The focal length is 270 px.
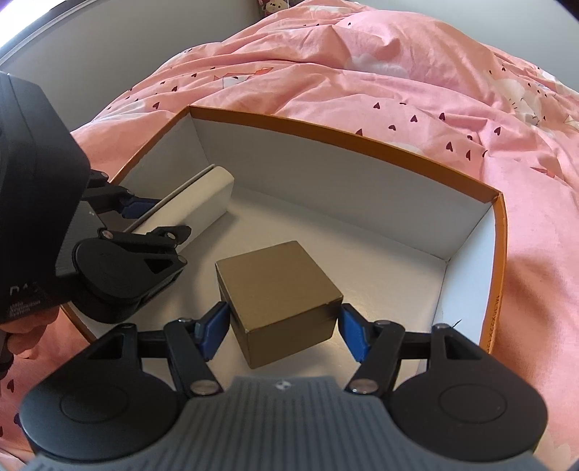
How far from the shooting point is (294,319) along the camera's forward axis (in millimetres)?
124

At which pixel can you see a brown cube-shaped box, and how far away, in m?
[279,283], 0.138 m

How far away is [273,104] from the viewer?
14.10 inches

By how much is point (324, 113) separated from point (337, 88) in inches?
5.14

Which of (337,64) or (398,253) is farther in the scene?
(337,64)

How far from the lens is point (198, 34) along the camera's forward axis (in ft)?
4.057

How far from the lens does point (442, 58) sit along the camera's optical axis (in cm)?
34.8

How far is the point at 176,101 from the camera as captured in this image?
37.5cm

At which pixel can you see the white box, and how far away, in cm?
(203, 203), 23.5 cm

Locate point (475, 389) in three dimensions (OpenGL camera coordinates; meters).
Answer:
(0.045, -0.035, -0.046)

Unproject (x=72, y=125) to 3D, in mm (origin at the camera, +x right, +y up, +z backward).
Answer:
(-1052, 584, -928)

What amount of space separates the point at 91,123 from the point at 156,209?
23.2cm

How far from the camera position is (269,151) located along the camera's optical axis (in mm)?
242

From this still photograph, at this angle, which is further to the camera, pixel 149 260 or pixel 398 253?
pixel 398 253

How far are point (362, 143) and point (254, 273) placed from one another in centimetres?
12.7

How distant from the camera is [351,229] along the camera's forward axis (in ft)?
0.922

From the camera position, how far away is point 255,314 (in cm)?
12.2

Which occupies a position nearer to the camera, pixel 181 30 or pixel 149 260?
pixel 149 260

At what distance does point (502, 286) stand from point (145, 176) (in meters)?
0.297
